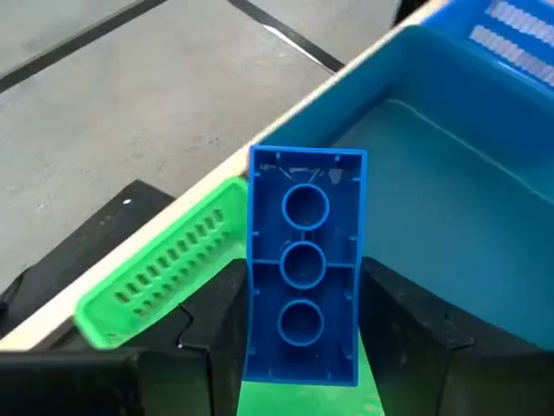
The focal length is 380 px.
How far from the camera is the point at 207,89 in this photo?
150.2cm

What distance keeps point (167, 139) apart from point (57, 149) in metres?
0.403

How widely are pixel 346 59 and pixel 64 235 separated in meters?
1.296

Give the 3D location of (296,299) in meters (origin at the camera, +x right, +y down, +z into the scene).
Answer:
(0.005, 0.025, 0.101)

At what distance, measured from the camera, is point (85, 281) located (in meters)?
0.236

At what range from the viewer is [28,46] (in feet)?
5.257

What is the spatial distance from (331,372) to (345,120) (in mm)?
225

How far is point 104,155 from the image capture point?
4.386ft

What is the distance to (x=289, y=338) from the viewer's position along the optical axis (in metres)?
0.095

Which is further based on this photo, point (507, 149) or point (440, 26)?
point (440, 26)

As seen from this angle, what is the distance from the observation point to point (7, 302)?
1.883 feet

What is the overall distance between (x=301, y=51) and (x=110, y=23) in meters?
0.884

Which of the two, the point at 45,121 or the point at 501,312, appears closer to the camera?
the point at 501,312

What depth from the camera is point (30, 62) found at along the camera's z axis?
5.089ft

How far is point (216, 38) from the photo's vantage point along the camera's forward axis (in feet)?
5.420

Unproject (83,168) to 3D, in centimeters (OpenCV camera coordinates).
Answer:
(-68.7, -14.1, 131.0)

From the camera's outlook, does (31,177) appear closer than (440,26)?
No

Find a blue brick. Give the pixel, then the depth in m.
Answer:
(302, 254), 0.101 m
